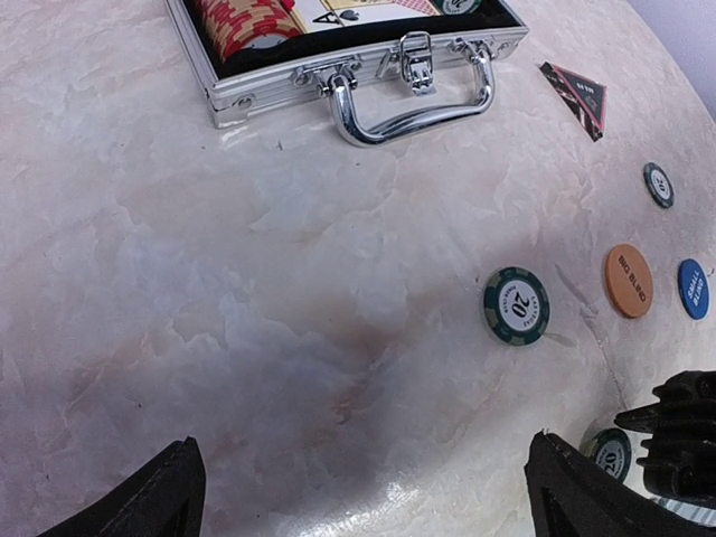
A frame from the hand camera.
claw tip to the green chip near (516, 301) distance = 12.4 cm.
lateral gap to the blue disc near (691, 279) = 26.1 cm to the right.
the orange disc near (628, 273) lateral offset = 17.1 cm to the right.
